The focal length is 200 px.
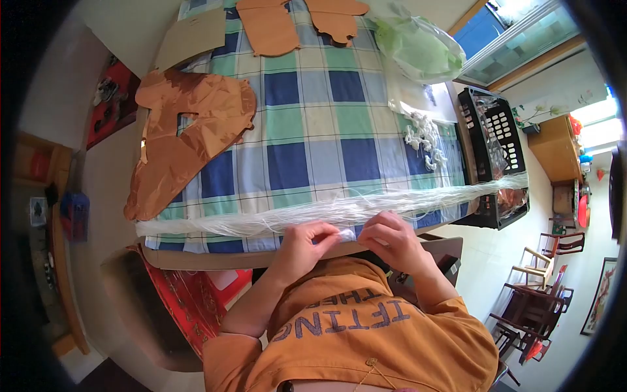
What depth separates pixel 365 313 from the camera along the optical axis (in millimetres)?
255

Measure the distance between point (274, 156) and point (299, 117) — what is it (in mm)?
95

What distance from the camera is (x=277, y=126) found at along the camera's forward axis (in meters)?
0.379

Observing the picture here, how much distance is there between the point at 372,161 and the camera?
0.407 m

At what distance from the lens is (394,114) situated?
16.74 inches

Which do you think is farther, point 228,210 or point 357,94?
point 357,94

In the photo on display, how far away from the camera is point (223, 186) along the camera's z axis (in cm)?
36.0

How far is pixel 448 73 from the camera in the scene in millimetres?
378

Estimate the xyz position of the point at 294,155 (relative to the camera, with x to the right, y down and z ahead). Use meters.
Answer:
(-0.047, -0.076, 0.387)

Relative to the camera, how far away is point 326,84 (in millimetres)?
405

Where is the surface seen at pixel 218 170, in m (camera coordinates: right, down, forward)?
(-0.197, -0.047, 0.360)

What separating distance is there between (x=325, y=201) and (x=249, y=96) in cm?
26.6

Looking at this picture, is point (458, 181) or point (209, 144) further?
point (458, 181)

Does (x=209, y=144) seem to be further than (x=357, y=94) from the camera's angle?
No

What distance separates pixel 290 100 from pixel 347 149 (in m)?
0.159

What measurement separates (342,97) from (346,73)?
7.1 cm

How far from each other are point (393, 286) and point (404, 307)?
563mm

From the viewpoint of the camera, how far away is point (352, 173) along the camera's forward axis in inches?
15.69

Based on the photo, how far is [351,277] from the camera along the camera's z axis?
1.297 ft

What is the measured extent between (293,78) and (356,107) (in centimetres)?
15.7

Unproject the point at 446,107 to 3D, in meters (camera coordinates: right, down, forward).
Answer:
(0.355, -0.241, 0.439)
